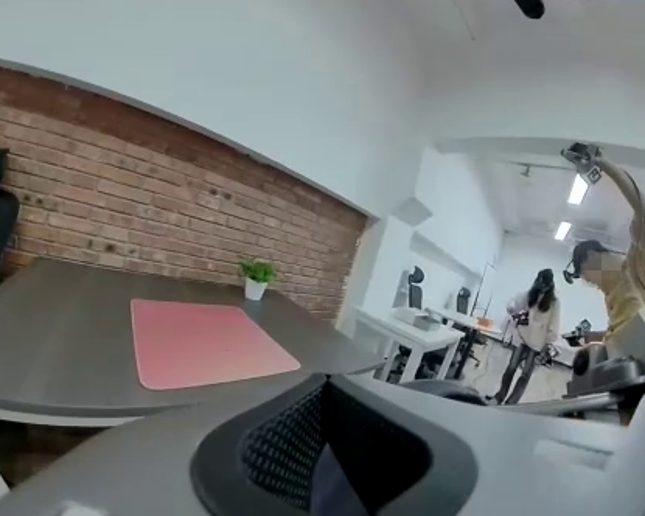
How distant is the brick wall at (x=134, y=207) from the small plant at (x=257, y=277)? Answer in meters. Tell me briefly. Approximately 0.63 meters.
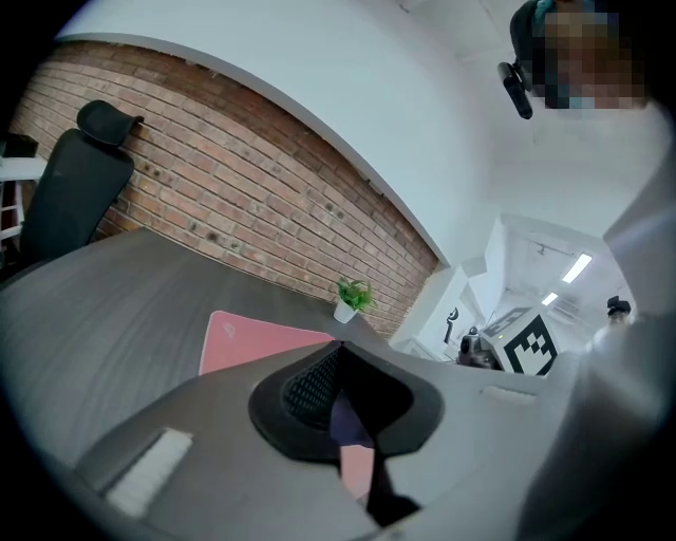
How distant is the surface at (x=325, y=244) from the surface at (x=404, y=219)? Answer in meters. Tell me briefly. Approximately 0.56 meters.
